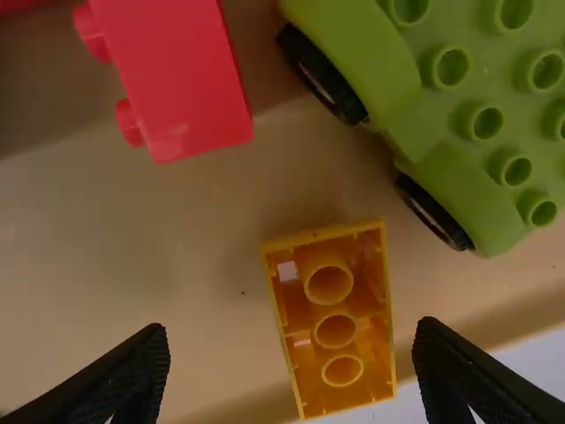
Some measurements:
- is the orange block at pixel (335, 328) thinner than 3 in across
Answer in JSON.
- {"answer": true}
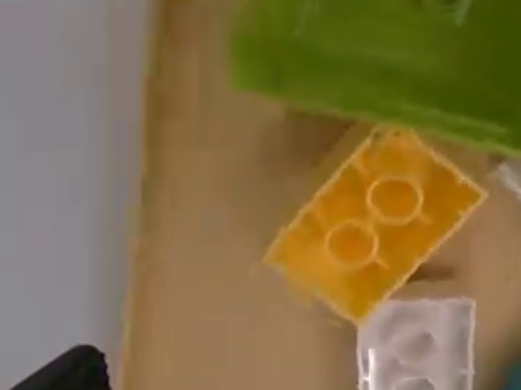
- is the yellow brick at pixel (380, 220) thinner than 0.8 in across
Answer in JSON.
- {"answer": false}
